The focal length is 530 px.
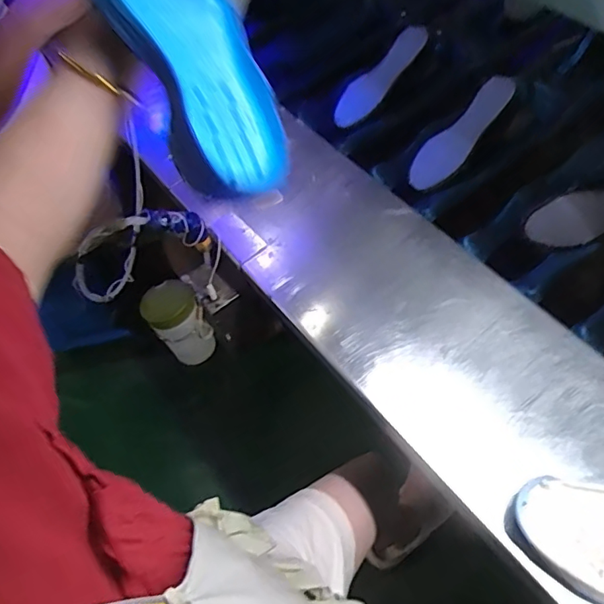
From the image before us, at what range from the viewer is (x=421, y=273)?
0.687 m

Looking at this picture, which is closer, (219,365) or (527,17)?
(527,17)

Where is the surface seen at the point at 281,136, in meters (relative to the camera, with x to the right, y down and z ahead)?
(-0.015, -0.122, 0.387)

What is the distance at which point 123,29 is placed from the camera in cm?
35.6

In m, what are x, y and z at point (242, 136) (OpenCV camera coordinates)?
(-0.042, -0.118, 0.377)

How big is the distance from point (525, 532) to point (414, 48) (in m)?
0.758

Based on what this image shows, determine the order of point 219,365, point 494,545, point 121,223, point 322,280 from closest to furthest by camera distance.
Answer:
point 494,545, point 121,223, point 322,280, point 219,365

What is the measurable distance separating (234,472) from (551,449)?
3.076 feet

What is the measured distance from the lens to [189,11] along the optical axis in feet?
1.215

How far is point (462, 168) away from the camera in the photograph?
2.649 ft

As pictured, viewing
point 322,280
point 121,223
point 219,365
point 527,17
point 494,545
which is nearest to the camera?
point 494,545

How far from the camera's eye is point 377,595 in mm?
1114

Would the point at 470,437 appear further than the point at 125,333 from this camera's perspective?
No

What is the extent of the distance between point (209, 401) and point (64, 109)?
3.426 feet

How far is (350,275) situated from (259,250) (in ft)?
0.430

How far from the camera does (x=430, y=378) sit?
61.0cm

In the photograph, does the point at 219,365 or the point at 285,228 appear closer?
the point at 285,228

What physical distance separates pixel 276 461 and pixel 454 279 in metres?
0.844

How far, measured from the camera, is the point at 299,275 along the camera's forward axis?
709 millimetres

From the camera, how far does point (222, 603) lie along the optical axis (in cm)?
25.0

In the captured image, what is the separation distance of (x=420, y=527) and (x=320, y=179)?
0.758m

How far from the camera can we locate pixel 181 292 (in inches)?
29.79

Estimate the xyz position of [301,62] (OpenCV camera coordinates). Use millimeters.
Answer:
(-2, -505, 1111)
